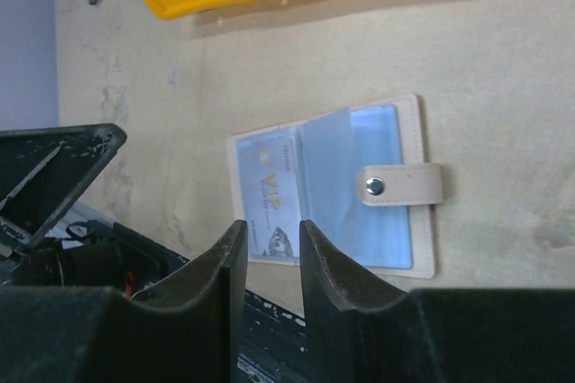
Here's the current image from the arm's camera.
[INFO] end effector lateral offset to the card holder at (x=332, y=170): right 38 millimeters
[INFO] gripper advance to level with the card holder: 75 millimeters
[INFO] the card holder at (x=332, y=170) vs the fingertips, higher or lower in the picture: higher
